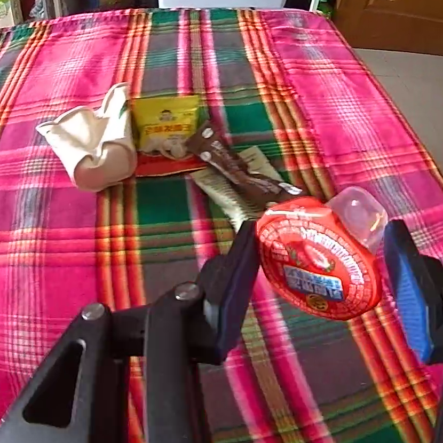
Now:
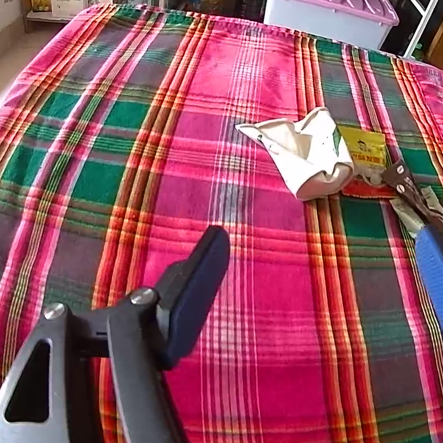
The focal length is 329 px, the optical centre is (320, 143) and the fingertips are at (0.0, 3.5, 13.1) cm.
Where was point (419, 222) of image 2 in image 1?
[228, 194]
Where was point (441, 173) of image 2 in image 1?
[279, 126]
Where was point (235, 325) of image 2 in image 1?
[30, 335]
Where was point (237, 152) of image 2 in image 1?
[42, 154]
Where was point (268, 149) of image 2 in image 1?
[51, 144]
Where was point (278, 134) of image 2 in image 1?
[74, 125]
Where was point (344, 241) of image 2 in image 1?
[135, 232]
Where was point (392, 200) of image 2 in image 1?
[198, 173]
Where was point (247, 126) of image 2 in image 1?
[46, 124]
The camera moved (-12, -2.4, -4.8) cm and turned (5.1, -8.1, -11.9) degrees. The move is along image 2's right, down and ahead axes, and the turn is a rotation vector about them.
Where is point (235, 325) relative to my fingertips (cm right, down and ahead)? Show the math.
Same point in image 1: (30, 335)
Lens distortion: too large to triangulate
Depth ~ 17.0 cm
Right of the camera ~ -5.1 cm
Down from the camera ~ 10.9 cm
From the fingertips = (right, down, depth) - fingertips = (-5.1, 10.9, 17.0) - (0.0, 3.5, 13.1) = (-5.1, 7.4, 3.9) cm
Would closing now pinch that exact spot? no
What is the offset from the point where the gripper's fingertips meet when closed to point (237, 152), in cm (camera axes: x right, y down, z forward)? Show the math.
Same point in image 1: (42, 154)
Lens distortion: too large to triangulate
Depth ~ 26.5 cm
Right of the camera ~ -6.9 cm
Down from the camera ~ 0.8 cm
From the fingertips = (right, down, depth) - fingertips = (-6.9, 0.8, 26.5) - (0.0, 3.5, 13.1) = (-6.9, -2.7, 13.4) cm
Would closing now pinch that exact spot? no
